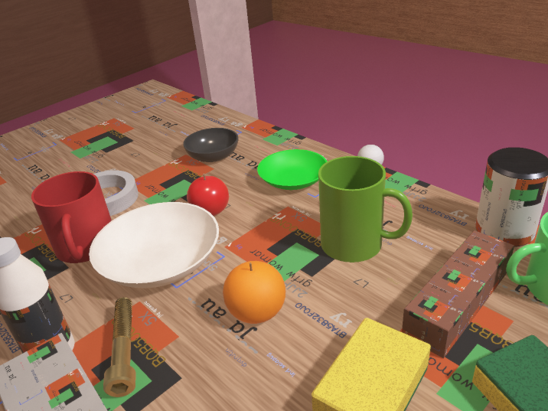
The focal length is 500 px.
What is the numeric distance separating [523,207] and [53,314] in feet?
1.806

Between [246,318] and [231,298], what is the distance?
2.7 centimetres

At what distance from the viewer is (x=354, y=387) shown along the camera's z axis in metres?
0.458

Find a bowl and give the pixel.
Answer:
(211, 144)

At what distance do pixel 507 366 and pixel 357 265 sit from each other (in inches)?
8.71

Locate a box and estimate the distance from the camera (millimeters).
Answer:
[457,292], 535 millimeters

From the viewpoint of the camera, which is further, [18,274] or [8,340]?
[8,340]

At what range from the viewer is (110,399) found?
1.677 ft

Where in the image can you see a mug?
[356, 208]

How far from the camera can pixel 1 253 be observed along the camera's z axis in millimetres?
478

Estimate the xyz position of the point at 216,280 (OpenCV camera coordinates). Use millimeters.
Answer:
(-73, 96, 644)

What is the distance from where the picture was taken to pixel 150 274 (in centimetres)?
65.7

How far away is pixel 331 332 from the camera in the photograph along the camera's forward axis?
55.9 centimetres

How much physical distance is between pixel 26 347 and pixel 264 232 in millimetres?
329

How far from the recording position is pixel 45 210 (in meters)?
0.647

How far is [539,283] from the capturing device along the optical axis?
1.860ft

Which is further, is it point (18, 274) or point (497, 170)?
point (497, 170)

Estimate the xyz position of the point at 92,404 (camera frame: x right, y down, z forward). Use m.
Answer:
(-0.155, 0.169, 0.430)

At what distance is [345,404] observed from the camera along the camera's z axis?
44.5cm
